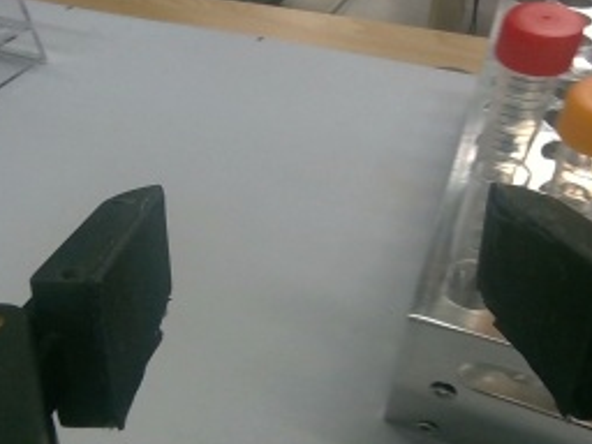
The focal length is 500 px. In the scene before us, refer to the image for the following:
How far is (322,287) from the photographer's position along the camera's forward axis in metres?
0.238

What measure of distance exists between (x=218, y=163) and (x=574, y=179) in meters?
0.212

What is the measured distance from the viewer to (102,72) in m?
0.382

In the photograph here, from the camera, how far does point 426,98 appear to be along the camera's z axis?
1.127 feet

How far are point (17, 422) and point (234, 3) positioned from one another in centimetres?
51.5

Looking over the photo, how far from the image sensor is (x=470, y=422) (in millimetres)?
170

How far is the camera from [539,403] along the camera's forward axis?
0.149 meters

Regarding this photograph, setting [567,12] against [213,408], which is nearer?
[567,12]

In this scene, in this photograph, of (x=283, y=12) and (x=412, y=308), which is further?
(x=283, y=12)

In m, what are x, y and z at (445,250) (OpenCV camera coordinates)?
(0.047, 0.009, 0.158)

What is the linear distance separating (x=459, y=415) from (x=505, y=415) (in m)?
0.016

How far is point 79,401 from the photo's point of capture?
0.237 feet

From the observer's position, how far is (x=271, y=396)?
202mm

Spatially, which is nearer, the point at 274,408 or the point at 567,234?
the point at 567,234

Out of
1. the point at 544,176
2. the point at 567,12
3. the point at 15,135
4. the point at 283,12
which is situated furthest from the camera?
the point at 283,12

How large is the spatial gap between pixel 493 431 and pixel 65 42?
1.385 feet

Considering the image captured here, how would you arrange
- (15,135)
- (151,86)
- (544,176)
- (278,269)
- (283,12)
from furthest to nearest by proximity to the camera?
(283,12) → (151,86) → (15,135) → (278,269) → (544,176)

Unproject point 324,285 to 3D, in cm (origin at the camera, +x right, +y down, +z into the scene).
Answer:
(1.4, 3.0, 24.0)

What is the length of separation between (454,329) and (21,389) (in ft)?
0.367

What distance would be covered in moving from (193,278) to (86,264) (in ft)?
0.576

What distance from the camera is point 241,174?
0.973 feet

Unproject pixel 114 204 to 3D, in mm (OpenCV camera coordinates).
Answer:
(-34, -3, 92)

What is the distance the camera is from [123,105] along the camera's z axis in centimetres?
35.0
